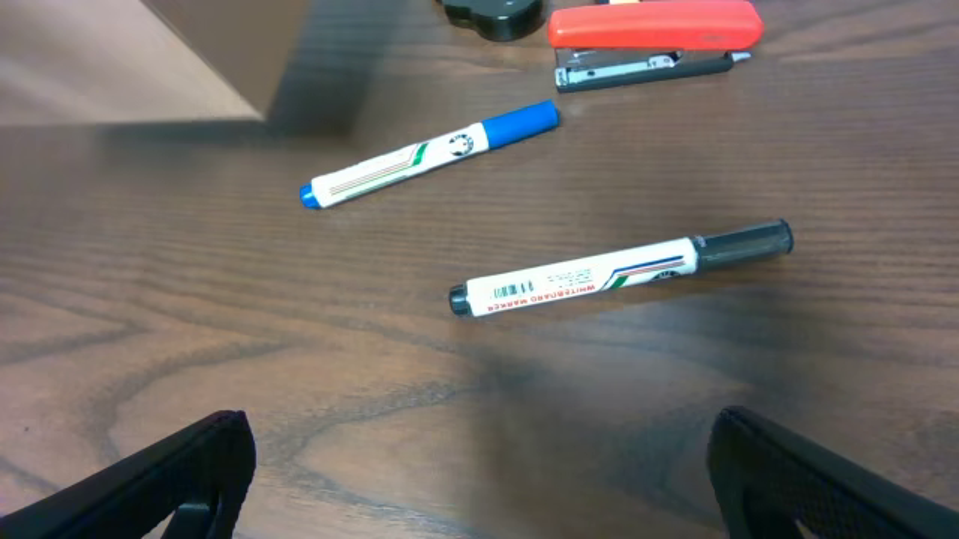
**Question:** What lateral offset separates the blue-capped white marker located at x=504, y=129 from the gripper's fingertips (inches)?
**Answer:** right 0.5

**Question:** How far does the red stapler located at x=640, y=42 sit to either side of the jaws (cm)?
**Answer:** right 8.1

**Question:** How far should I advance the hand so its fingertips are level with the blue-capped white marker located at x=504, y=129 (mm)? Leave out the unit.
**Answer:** 183

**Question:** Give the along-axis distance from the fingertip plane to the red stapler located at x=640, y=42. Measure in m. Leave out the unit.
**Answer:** 0.195

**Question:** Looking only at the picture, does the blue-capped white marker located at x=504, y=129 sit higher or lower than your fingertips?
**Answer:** higher

